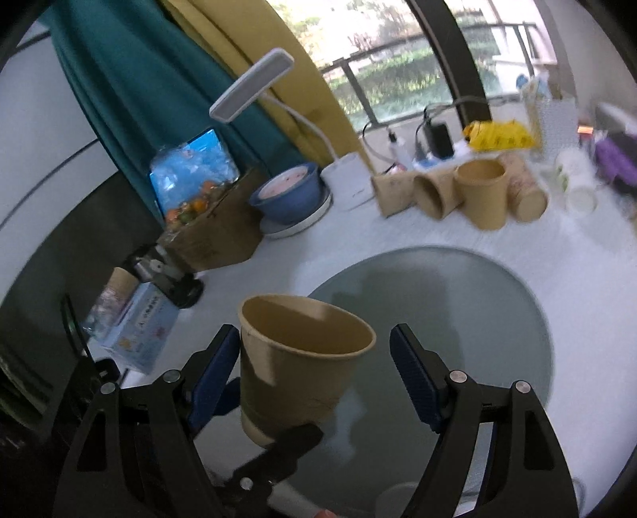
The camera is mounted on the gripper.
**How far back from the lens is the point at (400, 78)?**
136.2 centimetres

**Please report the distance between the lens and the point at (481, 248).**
25.3 centimetres

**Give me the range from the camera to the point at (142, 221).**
55.2 centimetres

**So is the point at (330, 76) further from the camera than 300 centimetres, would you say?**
no

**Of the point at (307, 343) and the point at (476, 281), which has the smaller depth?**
the point at (307, 343)

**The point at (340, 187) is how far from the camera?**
48.9 centimetres

